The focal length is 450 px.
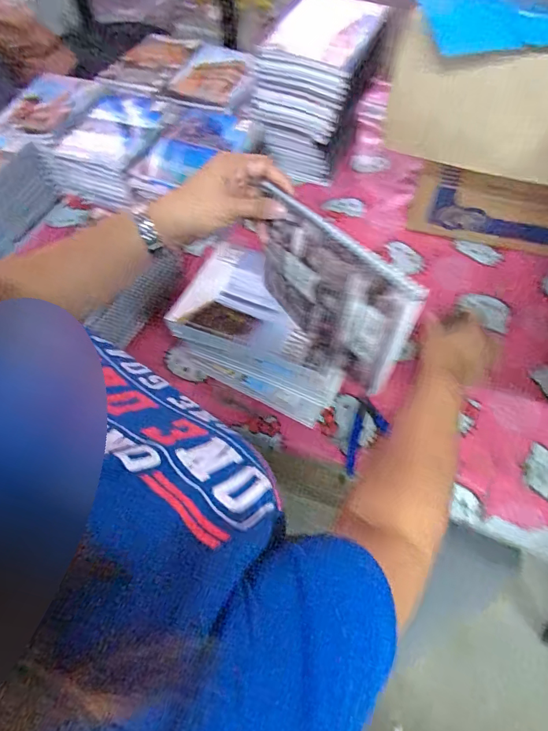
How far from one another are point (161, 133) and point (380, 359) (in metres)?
0.63

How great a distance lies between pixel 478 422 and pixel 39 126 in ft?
3.00

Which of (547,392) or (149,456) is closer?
(149,456)

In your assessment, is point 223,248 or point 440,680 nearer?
point 223,248

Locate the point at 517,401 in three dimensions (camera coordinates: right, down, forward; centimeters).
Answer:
(33.4, 4.9, 61.5)

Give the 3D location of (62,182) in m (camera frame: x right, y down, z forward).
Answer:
(-0.401, -0.346, 0.849)

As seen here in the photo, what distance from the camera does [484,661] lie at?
3.422 ft

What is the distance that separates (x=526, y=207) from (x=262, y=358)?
0.47 meters

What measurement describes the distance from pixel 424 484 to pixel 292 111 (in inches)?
26.17

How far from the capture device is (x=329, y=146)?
2.598ft

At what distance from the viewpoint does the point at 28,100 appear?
0.87m

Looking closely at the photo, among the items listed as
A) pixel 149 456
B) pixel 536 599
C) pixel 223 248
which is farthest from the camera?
pixel 536 599

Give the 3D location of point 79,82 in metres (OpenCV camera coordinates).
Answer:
(-0.392, -0.570, 0.905)

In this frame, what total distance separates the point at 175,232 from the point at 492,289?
20.71 inches

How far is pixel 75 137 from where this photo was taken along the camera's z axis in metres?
0.81

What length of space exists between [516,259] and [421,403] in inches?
17.13

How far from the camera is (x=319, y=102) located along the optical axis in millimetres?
728

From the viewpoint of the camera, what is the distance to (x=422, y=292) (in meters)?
0.37

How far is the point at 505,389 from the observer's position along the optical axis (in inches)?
24.64

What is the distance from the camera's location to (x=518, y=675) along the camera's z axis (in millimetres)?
1011

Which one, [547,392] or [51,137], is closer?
[547,392]

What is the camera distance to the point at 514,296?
70.0cm

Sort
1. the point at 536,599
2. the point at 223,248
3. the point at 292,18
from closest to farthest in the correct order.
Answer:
1. the point at 223,248
2. the point at 536,599
3. the point at 292,18
